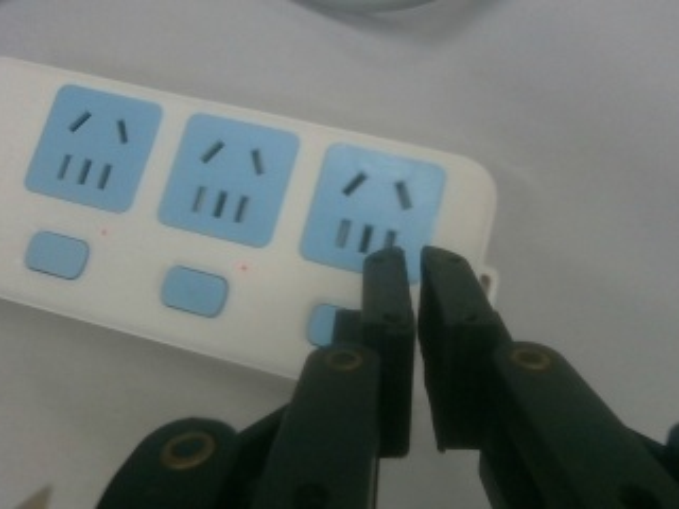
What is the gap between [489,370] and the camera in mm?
69

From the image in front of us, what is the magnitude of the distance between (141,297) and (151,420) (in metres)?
0.05

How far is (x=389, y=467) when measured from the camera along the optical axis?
0.14 meters

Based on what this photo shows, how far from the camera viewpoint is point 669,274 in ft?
0.47

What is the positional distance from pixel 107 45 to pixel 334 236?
0.12 m

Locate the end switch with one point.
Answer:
(325, 323)

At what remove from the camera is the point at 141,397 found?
0.15 m

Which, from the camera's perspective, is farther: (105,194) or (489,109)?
(489,109)

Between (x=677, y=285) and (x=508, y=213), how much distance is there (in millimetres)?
59

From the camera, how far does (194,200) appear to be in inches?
5.21

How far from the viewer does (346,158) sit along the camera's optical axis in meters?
0.13

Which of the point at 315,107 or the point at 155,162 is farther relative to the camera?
the point at 315,107

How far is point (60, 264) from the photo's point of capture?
134 millimetres

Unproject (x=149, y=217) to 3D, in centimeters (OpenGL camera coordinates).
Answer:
(-5.3, 1.0, -13.3)

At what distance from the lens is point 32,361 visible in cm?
16.1

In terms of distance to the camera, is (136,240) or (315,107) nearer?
(136,240)

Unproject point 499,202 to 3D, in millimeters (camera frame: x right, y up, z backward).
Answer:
(54, 18, -152)

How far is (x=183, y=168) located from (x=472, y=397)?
10.1 centimetres
